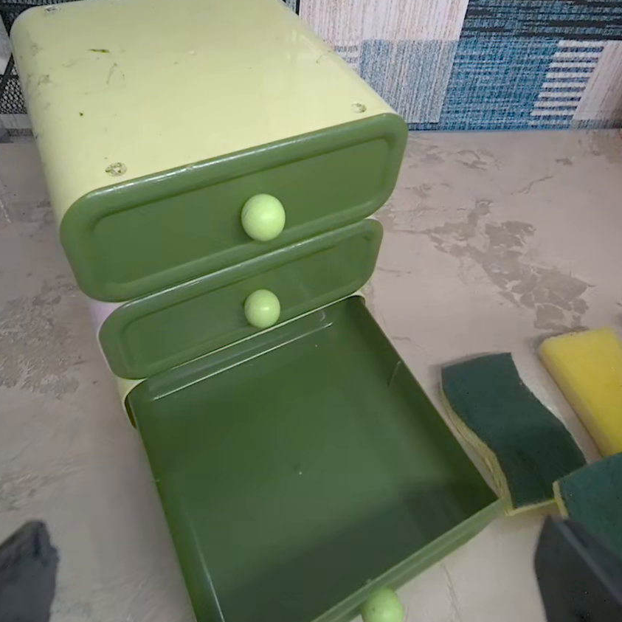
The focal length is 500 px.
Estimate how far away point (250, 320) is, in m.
0.348
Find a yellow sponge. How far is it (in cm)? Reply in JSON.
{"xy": [619, 403], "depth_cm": 40.2}
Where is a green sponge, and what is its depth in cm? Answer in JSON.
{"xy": [521, 440], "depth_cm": 37.3}
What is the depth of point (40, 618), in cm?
8.5
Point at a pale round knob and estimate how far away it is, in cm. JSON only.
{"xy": [265, 215], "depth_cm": 27.2}
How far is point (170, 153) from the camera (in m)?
0.252
